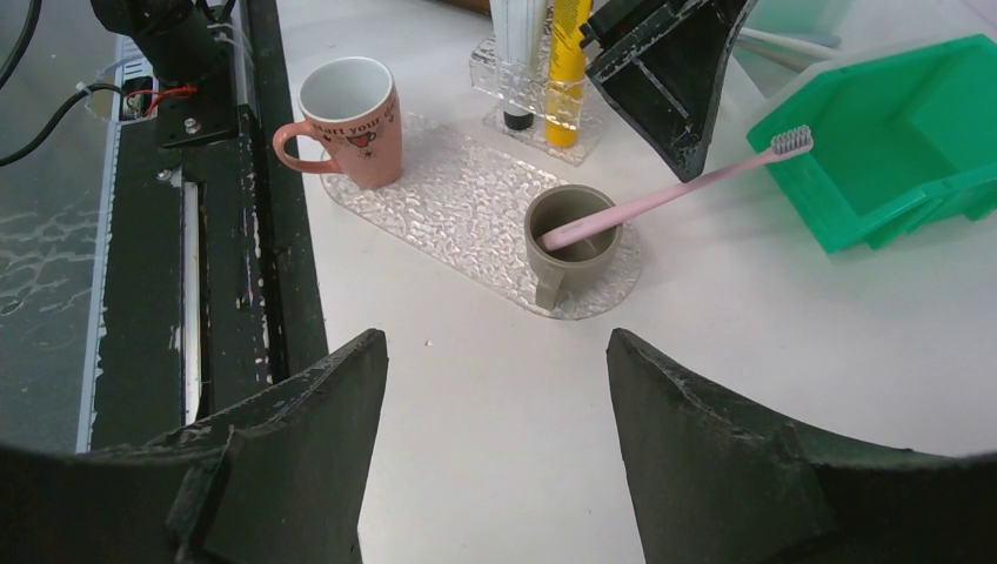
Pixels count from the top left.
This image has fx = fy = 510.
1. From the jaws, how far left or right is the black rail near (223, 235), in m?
Left by 0.225 meters.
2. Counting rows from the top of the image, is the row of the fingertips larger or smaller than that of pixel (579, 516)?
Smaller.
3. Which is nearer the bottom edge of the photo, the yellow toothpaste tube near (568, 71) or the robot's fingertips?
The robot's fingertips.
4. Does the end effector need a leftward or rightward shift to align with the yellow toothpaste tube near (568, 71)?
Right.
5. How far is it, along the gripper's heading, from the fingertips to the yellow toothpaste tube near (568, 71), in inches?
About 10.7 inches.
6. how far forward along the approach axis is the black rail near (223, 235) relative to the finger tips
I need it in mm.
About 208 millimeters.
